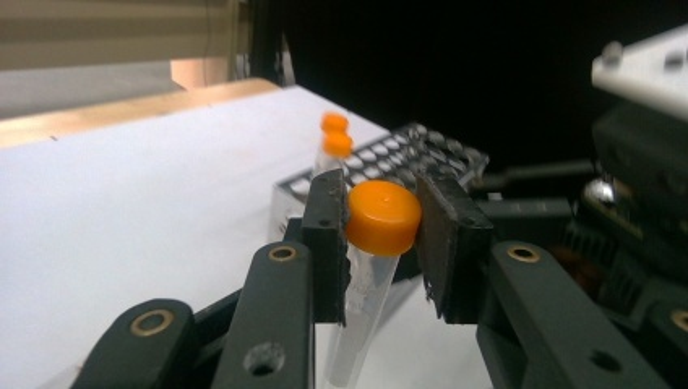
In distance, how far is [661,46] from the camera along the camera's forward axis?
0.125 metres

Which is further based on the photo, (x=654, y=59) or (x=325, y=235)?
(x=654, y=59)

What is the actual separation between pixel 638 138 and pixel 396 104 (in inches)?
45.68

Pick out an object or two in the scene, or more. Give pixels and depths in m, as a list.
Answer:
- tube (367, 268): 0.109 m
- orange screw cap (385, 216): 0.099 m

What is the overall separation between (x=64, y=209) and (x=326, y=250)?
32.9 cm

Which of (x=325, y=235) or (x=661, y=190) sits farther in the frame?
(x=661, y=190)

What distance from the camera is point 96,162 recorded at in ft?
1.200

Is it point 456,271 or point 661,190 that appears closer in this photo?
point 456,271

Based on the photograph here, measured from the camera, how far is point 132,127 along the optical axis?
17.03 inches

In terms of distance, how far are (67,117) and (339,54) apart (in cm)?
104.8

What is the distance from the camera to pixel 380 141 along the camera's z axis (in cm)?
37.9

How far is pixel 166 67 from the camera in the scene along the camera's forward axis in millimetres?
2309

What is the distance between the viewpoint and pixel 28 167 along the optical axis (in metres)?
0.338

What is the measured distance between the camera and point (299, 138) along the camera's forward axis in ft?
1.643

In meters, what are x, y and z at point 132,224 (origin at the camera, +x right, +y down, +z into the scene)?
(-0.185, 0.027, 0.307)

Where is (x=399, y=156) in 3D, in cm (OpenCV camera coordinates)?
(5.9, -3.8, 35.7)

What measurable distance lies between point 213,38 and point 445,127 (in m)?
1.180

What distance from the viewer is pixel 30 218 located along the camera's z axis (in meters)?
0.291
